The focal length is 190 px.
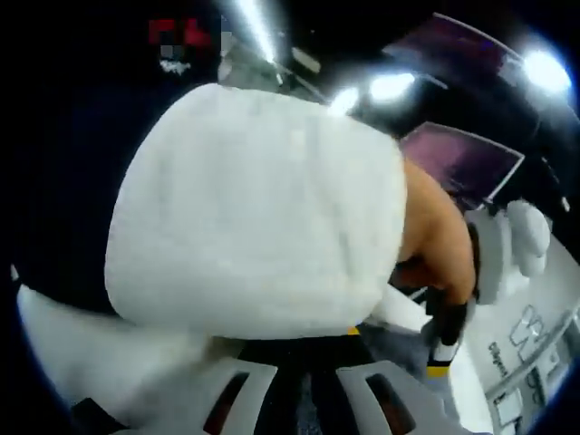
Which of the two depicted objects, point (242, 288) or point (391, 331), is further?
point (391, 331)

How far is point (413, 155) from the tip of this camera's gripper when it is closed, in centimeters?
43.4

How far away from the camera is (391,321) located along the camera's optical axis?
210 mm

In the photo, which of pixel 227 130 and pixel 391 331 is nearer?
pixel 227 130

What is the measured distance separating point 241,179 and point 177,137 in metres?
0.037

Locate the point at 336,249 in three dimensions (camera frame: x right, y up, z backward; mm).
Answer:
(13, -9, -72)

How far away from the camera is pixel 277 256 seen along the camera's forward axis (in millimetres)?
67

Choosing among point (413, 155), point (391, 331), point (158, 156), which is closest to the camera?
point (158, 156)

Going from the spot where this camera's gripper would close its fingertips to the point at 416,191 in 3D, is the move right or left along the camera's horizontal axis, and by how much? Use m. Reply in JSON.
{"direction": "right", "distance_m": 0.057}

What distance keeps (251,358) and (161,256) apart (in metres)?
0.055

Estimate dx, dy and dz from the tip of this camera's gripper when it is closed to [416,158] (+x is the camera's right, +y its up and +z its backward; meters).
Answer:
(0.257, 0.214, -0.250)

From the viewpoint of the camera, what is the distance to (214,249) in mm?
64

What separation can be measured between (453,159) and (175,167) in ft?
1.433

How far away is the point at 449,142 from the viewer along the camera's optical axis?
0.318 meters

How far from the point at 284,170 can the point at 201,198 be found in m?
0.033

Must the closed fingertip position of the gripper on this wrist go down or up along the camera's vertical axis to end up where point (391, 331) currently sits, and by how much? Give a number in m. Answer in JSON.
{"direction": "down", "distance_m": 0.073}

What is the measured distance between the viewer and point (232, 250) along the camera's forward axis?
0.065 metres

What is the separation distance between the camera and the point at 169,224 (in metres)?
0.063

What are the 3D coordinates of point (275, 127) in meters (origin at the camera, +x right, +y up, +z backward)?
(-0.011, 0.040, -0.071)

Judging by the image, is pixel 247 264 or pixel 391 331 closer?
pixel 247 264

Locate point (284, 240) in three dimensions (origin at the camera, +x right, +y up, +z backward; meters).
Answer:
(-0.007, -0.005, -0.068)

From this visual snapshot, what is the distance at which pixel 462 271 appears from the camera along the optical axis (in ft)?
0.336

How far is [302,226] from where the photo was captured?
0.230 feet

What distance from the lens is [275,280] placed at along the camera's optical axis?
67 millimetres

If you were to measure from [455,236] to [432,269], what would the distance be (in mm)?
32

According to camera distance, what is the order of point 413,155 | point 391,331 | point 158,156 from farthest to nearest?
point 413,155, point 391,331, point 158,156

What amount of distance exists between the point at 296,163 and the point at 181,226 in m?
0.051
